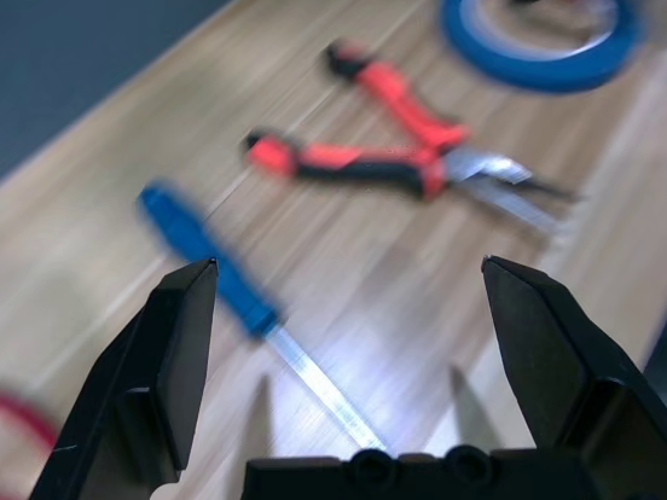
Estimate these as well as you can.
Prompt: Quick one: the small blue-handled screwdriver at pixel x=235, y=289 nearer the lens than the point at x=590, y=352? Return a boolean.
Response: False

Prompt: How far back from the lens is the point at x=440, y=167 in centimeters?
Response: 20.9 cm

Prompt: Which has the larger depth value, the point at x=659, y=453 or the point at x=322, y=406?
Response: The point at x=322, y=406

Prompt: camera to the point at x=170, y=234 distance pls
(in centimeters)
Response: 20.0 cm

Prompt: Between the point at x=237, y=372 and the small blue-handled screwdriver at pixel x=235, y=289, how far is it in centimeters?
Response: 3.2 cm

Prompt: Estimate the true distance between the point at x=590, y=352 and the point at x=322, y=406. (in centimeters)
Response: 10.4 cm

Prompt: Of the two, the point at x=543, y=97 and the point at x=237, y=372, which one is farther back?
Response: The point at x=543, y=97

